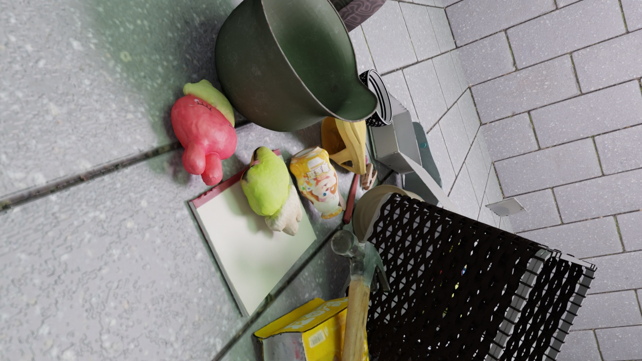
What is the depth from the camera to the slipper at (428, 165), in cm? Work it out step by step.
Edge pixels: (420, 123), (410, 191)
Real size parallel to the image plane ≈ 17.1 cm
Size in pixels = √((420 - 410)² + (191 - 123)²) = 69 px
Focal length ≈ 460 px
Distance = focal length · real size / size in pixels = 460 · 17.1 / 69 = 114.0 cm
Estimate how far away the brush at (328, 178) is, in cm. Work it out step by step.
Edge pixels: (313, 149), (334, 216)
Real size parallel to the image plane ≈ 12.0 cm
Size in pixels = √((334 - 313)² + (216 - 149)²) = 70 px
Distance = focal length · real size / size in pixels = 460 · 12.0 / 70 = 78.9 cm
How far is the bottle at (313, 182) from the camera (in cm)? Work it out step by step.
Edge pixels: (303, 149), (332, 217)
Real size parallel to the image plane ≈ 11.3 cm
Size in pixels = √((332 - 303)² + (217 - 149)²) = 74 px
Distance = focal length · real size / size in pixels = 460 · 11.3 / 74 = 70.2 cm
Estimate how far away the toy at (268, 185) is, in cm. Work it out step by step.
Edge pixels: (254, 150), (293, 236)
Real size parallel to the image plane ≈ 12.0 cm
Size in pixels = √((293 - 254)² + (236 - 150)²) = 94 px
Distance = focal length · real size / size in pixels = 460 · 12.0 / 94 = 58.7 cm
